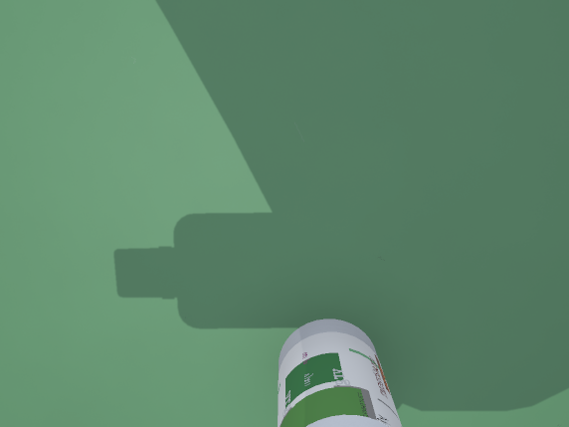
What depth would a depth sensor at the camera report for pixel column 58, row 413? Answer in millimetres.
287 millimetres.
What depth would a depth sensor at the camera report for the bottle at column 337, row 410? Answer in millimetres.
199 millimetres.
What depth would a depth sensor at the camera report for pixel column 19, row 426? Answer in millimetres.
289 millimetres.
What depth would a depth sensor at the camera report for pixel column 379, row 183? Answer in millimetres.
258 millimetres.
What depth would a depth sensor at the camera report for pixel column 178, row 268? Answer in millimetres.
268 millimetres.
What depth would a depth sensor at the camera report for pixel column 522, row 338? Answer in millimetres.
278 millimetres.
